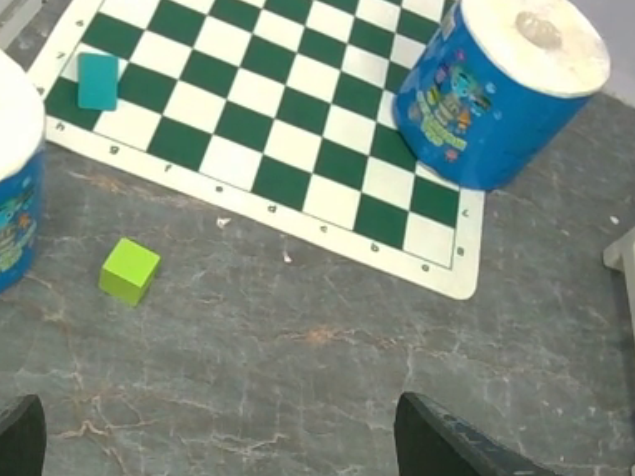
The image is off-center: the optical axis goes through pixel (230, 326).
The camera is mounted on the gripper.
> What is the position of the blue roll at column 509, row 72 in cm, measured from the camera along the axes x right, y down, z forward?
(17.5, -15.9, 44.9)
